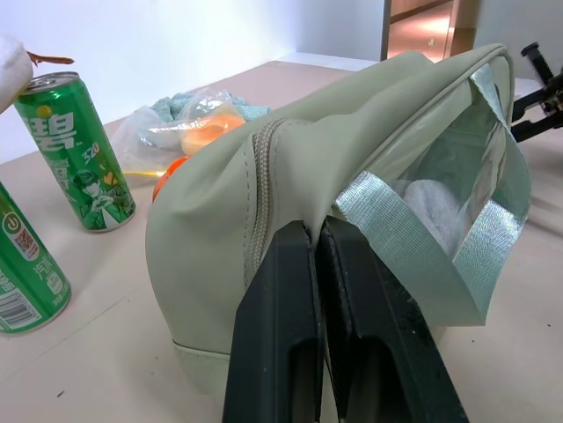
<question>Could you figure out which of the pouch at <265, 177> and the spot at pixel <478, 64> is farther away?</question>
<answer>My answer is the spot at pixel <478, 64>.</answer>
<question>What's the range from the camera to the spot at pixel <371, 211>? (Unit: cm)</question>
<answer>Maybe 10.8 centimeters.</answer>
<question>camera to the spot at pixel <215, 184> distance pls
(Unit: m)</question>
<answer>Around 0.124 meters.</answer>
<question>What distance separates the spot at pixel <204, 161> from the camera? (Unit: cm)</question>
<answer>The spot at pixel <204, 161> sits about 13.4 centimeters away.</answer>
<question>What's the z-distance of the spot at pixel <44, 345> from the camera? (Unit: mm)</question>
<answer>The camera is 244 millimeters from the spot at pixel <44, 345>.</answer>
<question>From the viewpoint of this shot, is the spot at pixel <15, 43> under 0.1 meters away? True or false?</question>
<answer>False.</answer>
